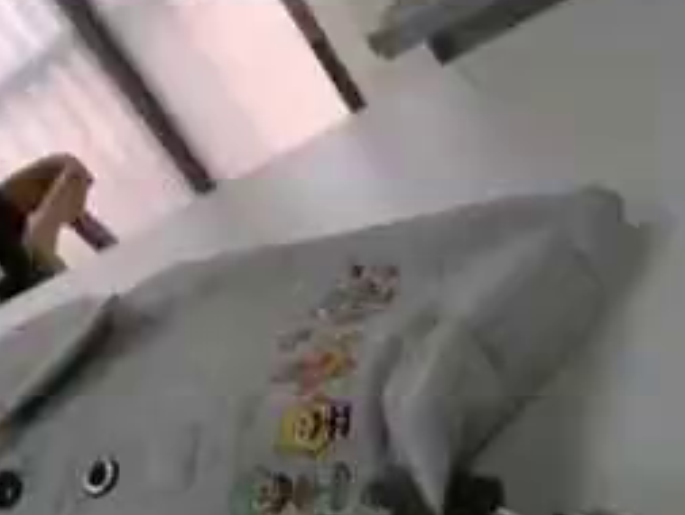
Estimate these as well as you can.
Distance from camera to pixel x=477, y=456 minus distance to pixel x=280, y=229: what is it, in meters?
That's about -0.26 m.
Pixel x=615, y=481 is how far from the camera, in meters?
It's 0.20 m away.
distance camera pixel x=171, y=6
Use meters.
Close to 1.83 m.
